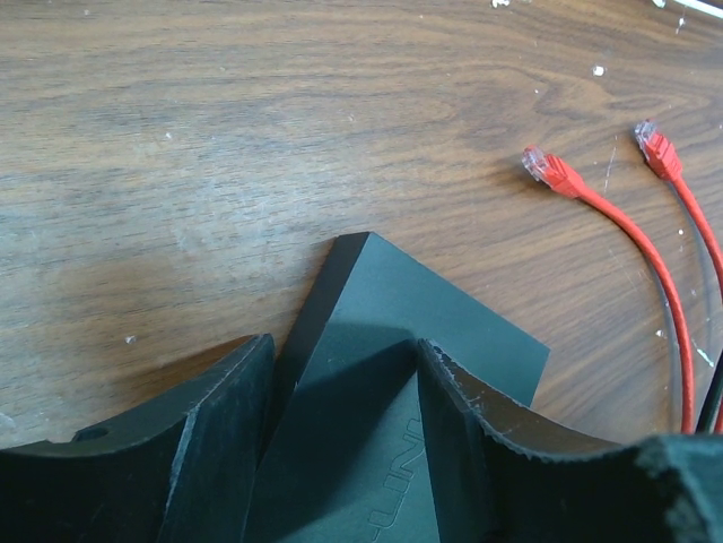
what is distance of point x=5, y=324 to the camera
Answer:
118 mm
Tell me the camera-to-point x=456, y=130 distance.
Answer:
191 mm
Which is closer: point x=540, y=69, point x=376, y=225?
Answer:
point x=376, y=225
